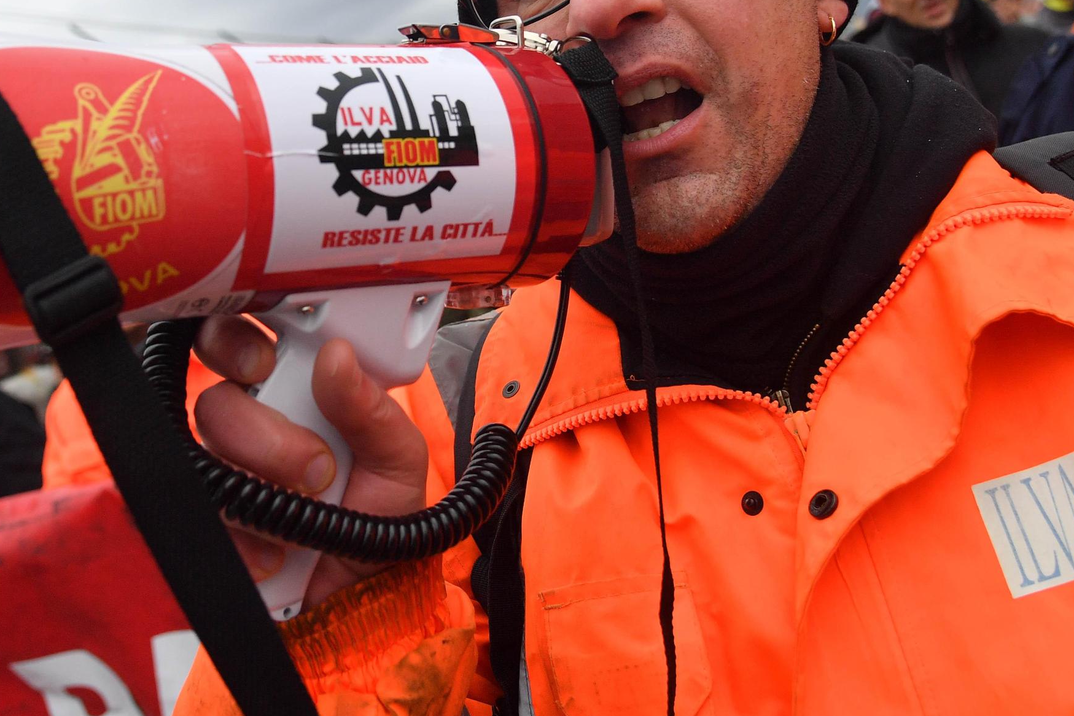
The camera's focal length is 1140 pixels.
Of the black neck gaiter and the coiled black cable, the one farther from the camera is the black neck gaiter.
